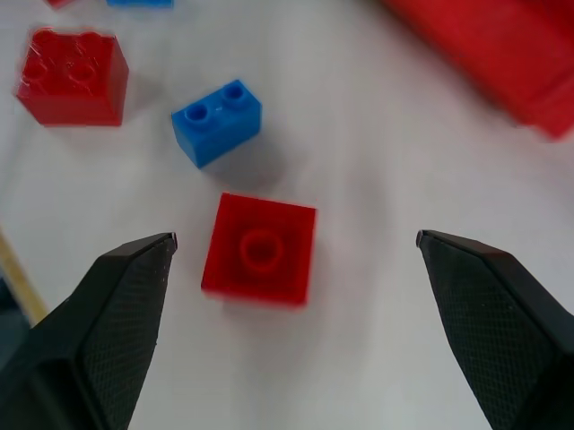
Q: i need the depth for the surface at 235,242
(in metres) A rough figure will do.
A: 0.13 m
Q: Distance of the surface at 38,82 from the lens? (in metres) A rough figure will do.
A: 0.14 m
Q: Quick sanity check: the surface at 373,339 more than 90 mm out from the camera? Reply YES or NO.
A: YES
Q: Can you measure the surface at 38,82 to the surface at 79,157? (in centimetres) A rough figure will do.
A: 3 cm
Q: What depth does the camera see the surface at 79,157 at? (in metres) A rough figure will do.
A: 0.15 m
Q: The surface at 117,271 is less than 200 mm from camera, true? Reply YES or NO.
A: YES
